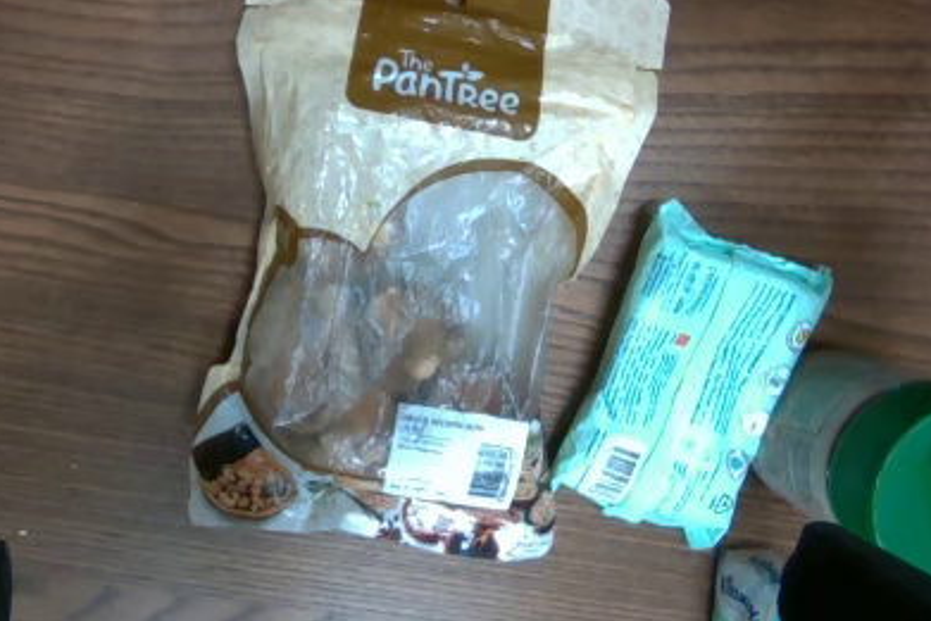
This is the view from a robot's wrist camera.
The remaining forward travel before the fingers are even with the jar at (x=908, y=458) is 124 millimeters.
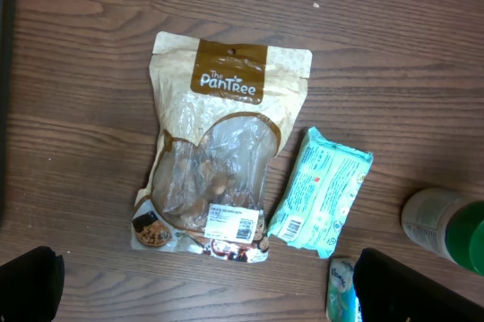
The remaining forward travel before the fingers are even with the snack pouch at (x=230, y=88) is 210 millimeters.
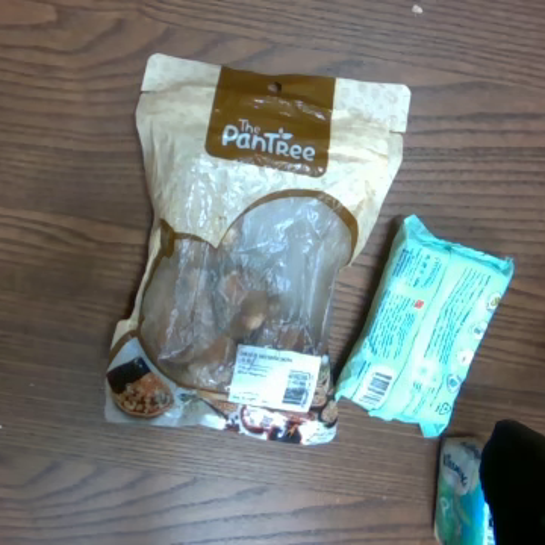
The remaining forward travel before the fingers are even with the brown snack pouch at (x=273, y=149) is 210 millimeters.
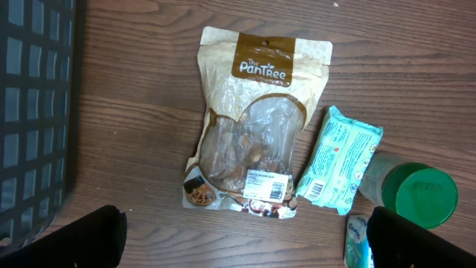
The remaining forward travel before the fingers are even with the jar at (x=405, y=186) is 125 millimeters.
